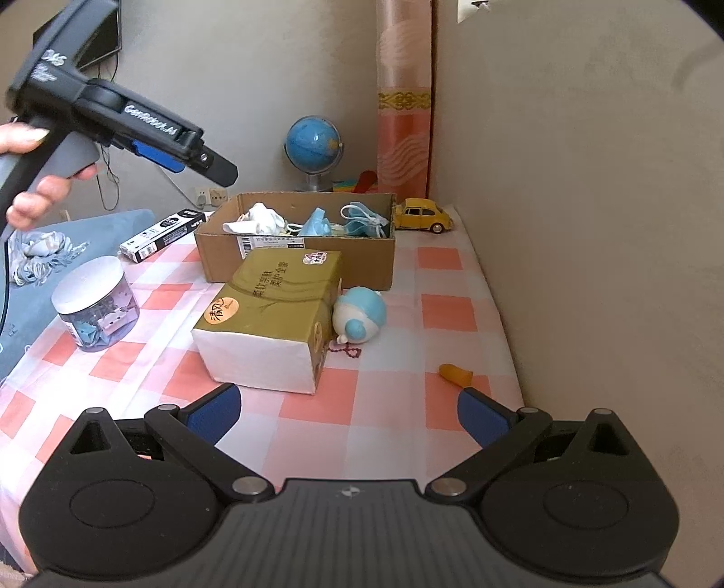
Q1. Considering true physical size, which is larger: the globe or the blue plush toy? Format: JSON
A1. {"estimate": "globe"}

Q2. Direction in the image for moving the cardboard box at pixel (x=368, y=258) to the globe? Answer up or down. Format: JSON
A2. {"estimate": "up"}

Q3. Suppose the yellow toy car doesn't move. Would the blue plush toy have to travel farther from the camera or closer to the camera to reach it? Format: JSON
A3. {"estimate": "farther"}

Q4. Looking at the picture, is the globe down or up from the blue plush toy? Just say which. Format: JSON
A4. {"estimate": "up"}

